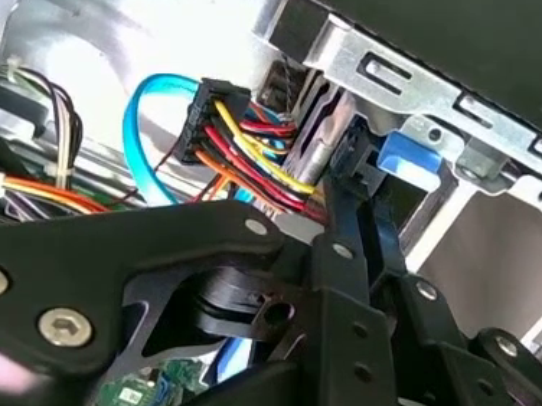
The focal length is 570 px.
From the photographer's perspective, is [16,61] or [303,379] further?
[16,61]

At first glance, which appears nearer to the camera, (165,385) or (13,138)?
(13,138)

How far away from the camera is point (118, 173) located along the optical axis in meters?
0.324

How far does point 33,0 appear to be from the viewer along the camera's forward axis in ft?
0.947

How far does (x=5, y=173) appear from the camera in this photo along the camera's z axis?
219 mm

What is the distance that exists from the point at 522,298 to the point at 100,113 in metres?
0.230

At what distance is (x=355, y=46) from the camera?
0.410ft

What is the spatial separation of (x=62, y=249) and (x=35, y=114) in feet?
0.813

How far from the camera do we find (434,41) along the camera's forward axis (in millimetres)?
120

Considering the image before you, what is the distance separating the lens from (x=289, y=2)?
122 millimetres

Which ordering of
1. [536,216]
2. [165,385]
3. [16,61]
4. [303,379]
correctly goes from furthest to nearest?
[165,385]
[16,61]
[536,216]
[303,379]

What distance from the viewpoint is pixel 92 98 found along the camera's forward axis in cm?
30.8

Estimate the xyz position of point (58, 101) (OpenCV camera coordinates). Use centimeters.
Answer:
(-9.2, -4.4, 25.8)

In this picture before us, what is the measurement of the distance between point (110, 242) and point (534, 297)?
13.8 centimetres

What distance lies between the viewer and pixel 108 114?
31.2 cm

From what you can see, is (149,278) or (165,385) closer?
(149,278)

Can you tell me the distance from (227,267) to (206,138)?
0.222 ft

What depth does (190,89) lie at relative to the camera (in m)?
0.200

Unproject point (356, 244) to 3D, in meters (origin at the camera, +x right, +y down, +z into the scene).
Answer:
(0.019, 0.009, 0.127)

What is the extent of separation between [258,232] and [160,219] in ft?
0.066

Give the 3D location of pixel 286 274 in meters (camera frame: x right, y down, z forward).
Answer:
(0.003, 0.014, 0.114)

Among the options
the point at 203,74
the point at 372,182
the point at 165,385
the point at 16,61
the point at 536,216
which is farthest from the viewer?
the point at 165,385

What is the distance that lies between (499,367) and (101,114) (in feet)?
0.844
